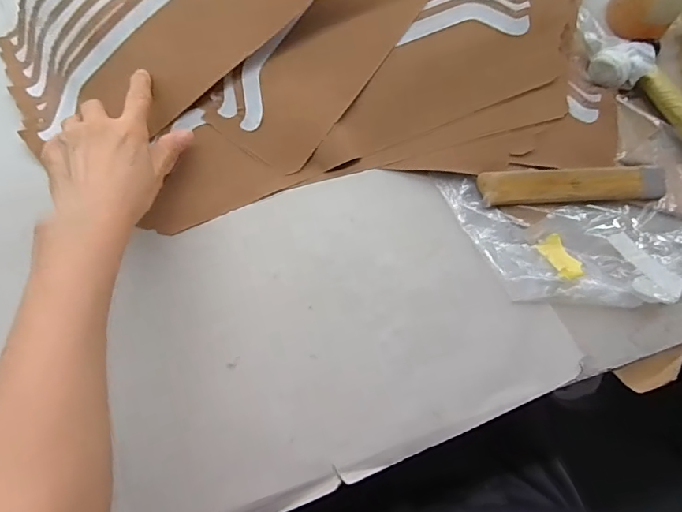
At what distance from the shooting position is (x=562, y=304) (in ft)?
1.311

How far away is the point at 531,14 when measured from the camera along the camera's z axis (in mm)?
446

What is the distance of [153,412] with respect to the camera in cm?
36.5

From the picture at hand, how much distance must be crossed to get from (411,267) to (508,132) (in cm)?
16.2

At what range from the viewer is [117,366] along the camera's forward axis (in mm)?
363

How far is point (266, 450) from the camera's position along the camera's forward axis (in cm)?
36.7

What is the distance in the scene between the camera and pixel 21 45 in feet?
1.519

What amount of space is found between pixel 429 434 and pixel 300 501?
0.109 metres

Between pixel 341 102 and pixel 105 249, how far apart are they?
0.237 metres

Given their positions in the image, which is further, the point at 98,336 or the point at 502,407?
the point at 502,407

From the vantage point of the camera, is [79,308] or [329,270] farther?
[329,270]

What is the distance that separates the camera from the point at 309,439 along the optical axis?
368mm

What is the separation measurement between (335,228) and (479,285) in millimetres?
136

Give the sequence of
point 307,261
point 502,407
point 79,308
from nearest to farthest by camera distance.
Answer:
point 79,308, point 502,407, point 307,261

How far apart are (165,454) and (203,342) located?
8.4 centimetres

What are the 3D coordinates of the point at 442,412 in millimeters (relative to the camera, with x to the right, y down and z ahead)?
(81, 124, 374)

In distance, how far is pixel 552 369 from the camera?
15.05 inches

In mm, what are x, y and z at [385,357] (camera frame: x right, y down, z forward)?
(36, 84, 390)

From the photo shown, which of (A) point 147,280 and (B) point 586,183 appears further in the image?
(B) point 586,183

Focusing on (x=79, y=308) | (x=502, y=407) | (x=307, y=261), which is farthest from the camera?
(x=307, y=261)

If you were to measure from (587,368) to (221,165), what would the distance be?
36.3 centimetres

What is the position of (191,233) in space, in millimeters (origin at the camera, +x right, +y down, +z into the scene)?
(-128, -19, 409)

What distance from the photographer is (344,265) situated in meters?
0.414
